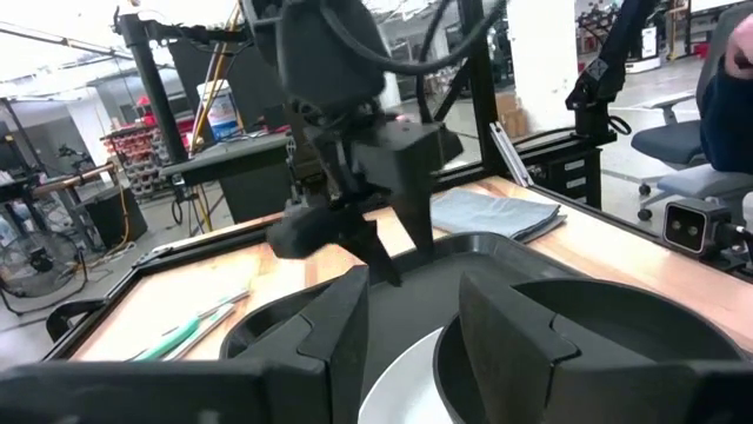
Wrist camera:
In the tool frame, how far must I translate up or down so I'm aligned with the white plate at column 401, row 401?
17.1 centimeters down
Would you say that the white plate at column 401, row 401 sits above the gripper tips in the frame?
No
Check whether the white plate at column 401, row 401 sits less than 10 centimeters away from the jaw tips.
No
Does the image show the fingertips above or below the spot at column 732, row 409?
Above
